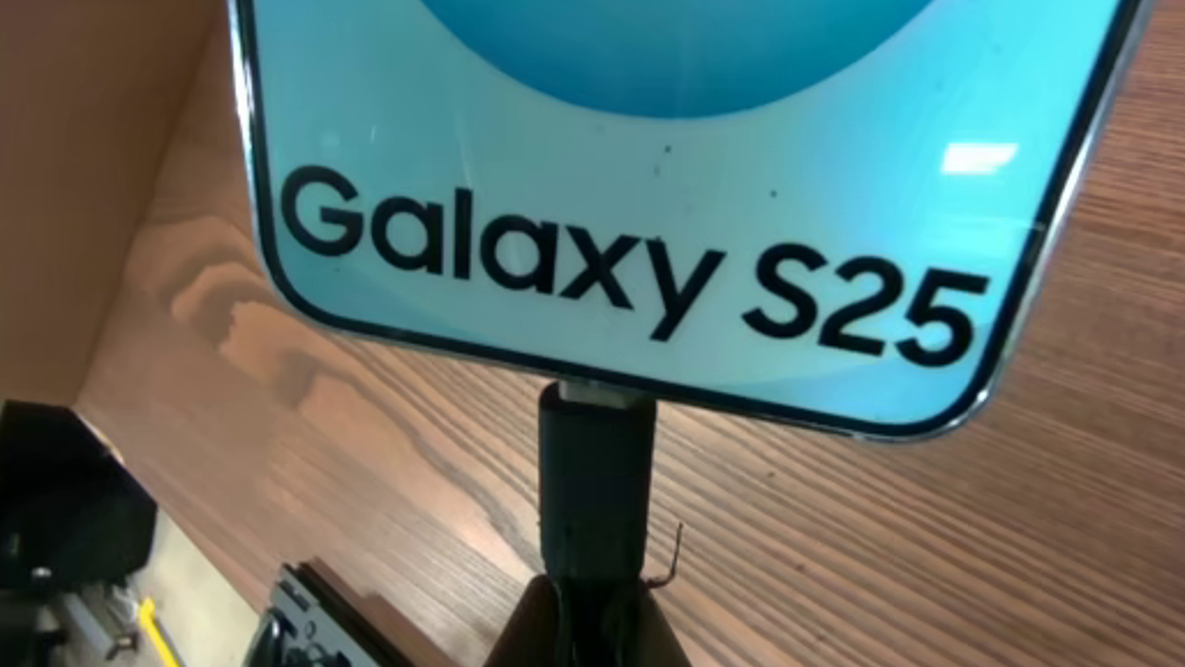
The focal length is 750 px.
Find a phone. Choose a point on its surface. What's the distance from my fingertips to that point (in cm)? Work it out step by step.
Where the fingertips would meet: at (589, 610), depth ~ 9.5 cm
Phone: at (668, 155), depth ~ 6.2 cm
Ahead = object depth - fingertip depth = 6.2 - 9.5 = -3.3 cm
Right of the fingertips ~ 0.7 cm
Down from the fingertips ~ -5.0 cm
Total distance = sqrt(ahead**2 + right**2 + down**2) = sqrt((-3.3)**2 + 0.7**2 + (-5.0)**2) = 6.0 cm
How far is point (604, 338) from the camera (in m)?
0.069
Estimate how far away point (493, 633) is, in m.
0.420
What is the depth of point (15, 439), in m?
1.871
